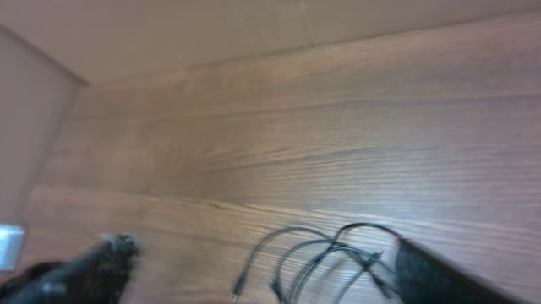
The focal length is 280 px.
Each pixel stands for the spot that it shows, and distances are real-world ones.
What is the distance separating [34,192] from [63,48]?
1.485 ft

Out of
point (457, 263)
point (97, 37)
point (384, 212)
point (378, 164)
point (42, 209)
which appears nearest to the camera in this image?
point (457, 263)

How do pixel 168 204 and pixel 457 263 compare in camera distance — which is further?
pixel 168 204

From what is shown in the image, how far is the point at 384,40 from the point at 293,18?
0.19m

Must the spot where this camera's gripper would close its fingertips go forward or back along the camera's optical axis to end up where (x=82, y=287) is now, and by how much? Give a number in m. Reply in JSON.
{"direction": "back", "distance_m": 0.033}

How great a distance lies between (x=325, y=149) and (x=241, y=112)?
22.4cm

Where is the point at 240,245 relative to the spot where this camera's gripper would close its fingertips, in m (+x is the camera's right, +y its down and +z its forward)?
(-0.052, 0.142, 0.418)

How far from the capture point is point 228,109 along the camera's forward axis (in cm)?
66.0

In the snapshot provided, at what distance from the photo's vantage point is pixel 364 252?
1.399 feet

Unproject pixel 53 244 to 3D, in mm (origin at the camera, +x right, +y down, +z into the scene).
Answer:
(-566, 248, 717)

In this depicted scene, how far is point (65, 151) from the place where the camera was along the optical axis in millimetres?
869

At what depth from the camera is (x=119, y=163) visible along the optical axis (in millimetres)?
739

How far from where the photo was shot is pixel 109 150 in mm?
780

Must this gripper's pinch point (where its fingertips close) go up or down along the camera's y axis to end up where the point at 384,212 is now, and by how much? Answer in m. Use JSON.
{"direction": "down", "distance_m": 0.064}

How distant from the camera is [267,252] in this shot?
0.49 meters

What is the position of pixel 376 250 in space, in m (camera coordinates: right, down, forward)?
(0.167, 0.154, 0.421)

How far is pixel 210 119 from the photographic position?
670mm

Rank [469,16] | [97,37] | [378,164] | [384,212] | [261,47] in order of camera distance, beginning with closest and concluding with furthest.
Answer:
[384,212]
[378,164]
[469,16]
[261,47]
[97,37]

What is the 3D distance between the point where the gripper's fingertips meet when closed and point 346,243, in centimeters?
38.7

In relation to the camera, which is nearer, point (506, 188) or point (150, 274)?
point (506, 188)

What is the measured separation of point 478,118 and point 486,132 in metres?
0.03

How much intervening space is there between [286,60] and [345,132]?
0.24 metres

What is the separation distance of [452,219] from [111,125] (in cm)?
87.6

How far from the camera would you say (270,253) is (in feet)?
1.59

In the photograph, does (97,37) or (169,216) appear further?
(97,37)

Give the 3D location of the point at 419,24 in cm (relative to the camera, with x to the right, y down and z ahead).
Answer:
(29.6, -24.8, 53.3)

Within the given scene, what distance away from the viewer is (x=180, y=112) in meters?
0.72
